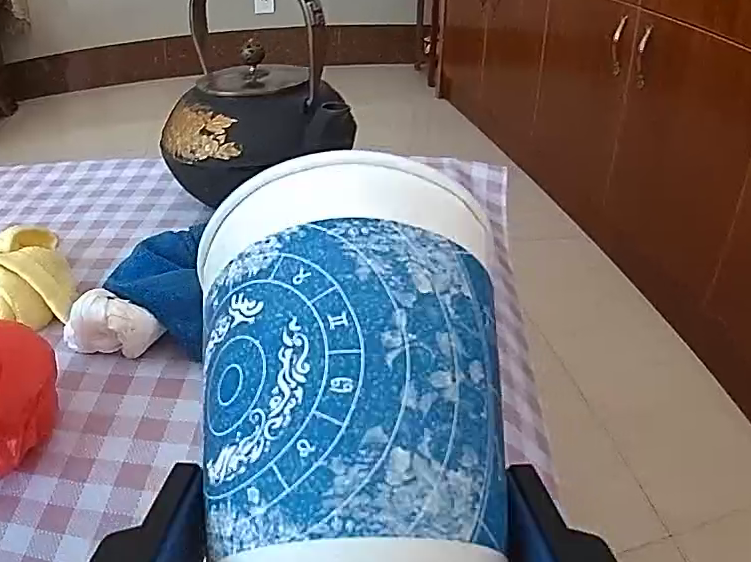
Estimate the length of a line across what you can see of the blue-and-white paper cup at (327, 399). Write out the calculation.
True span ~ 5.4 cm
Endpoints: (204, 404), (499, 394)
Span in the image = sqrt((499 - 204)**2 + (404 - 394)**2) = 295 px
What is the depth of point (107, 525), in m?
0.235
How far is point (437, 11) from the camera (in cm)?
211.6
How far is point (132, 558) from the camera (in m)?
0.085
